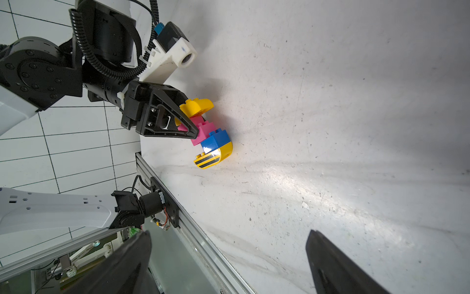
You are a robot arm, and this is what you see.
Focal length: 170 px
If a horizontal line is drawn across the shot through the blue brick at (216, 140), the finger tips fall below it.
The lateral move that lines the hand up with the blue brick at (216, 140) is 0.8 in left.
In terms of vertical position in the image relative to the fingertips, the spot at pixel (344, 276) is further down.
